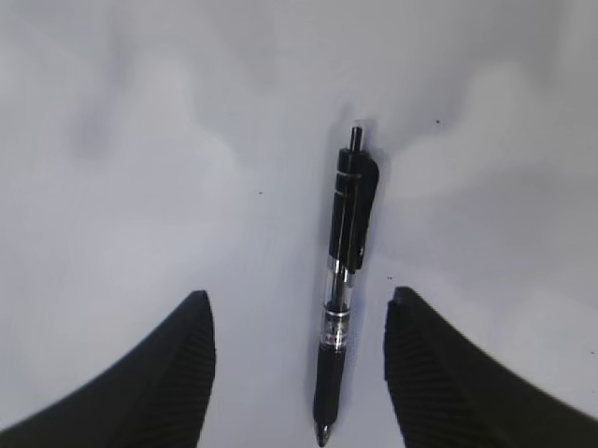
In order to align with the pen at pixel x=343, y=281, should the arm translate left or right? right
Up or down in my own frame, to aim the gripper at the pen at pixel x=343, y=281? Go down.
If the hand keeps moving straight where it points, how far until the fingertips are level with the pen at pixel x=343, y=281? 5.7cm in the pointing direction.
